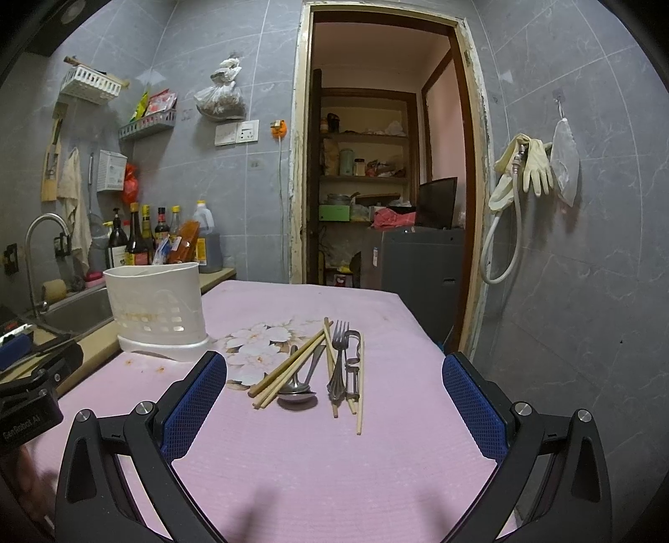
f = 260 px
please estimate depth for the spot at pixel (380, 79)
Approximately 1.7 m.
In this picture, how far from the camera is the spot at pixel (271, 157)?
It's about 0.8 m away.
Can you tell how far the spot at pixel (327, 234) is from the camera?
About 2.2 m.
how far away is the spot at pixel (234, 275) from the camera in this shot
0.9 m, roughly.
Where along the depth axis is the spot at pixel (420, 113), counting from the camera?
The spot at pixel (420, 113) sits about 1.8 m away.
